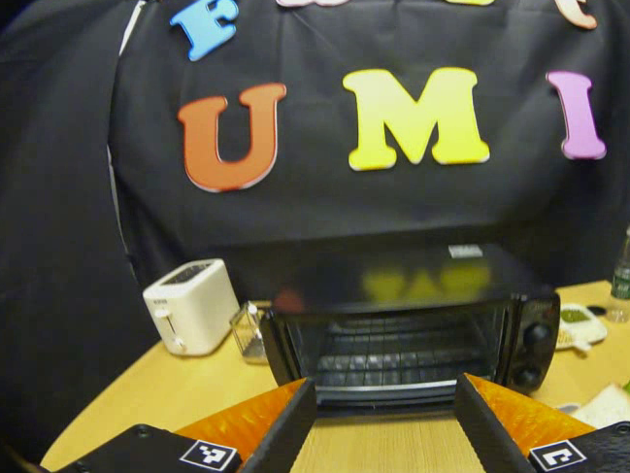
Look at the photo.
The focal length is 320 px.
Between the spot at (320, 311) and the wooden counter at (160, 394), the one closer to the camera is the spot at (320, 311).
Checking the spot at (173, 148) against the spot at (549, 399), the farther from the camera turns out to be the spot at (173, 148).
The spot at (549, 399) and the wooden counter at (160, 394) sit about 582 mm from each other.
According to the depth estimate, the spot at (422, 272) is 353 mm from the camera.
